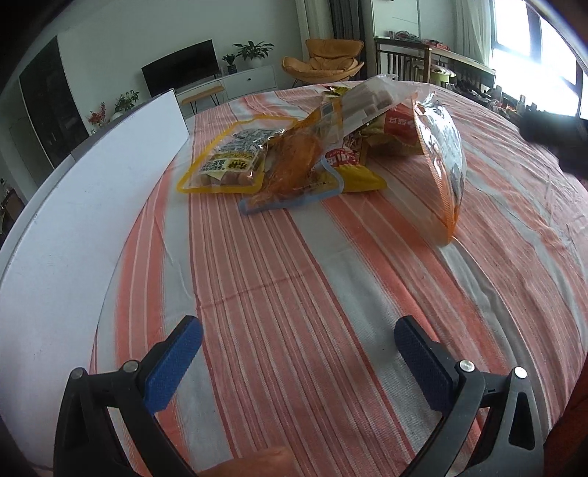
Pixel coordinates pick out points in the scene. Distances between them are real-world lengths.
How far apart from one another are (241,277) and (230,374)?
62 mm

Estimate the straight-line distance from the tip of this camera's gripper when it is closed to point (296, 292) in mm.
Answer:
11

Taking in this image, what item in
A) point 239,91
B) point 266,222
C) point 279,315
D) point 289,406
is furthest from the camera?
point 239,91

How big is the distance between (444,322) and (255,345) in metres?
0.107

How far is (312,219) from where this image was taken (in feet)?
0.544

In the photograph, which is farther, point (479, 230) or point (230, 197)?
point (230, 197)

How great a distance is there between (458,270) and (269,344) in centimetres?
12.8

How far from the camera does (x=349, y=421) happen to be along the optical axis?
0.271 ft

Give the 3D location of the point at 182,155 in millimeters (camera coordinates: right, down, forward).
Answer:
(-169, -142, 280)

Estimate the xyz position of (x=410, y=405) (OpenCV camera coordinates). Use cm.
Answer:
(5.6, 7.6, 8.2)

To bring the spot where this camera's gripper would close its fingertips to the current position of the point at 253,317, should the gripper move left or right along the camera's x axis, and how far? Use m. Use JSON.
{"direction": "left", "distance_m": 0.025}

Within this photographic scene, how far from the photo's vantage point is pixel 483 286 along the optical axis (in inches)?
4.43

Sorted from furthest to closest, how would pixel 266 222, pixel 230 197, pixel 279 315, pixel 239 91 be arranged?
1. pixel 239 91
2. pixel 230 197
3. pixel 266 222
4. pixel 279 315

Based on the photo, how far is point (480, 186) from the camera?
0.172 meters

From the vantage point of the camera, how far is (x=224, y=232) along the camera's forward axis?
170mm

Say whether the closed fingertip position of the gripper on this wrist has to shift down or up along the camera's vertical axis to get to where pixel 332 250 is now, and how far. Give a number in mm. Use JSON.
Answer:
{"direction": "up", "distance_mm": 35}

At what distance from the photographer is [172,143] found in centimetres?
26.9

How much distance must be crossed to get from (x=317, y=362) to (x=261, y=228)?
104 mm

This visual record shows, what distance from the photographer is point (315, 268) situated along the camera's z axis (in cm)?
14.0

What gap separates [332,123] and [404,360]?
0.209m

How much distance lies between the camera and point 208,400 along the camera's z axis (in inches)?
3.71

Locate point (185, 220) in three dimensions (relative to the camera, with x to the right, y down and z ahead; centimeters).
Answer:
(-10.1, -2.8, 18.6)

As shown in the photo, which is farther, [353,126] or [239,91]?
[239,91]

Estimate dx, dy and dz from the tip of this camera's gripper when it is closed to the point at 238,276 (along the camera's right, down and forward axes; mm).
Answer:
(-38, -19, 13)

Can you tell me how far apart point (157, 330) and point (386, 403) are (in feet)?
0.467

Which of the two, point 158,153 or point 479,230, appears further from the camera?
point 158,153

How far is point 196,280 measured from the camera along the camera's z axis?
0.474ft
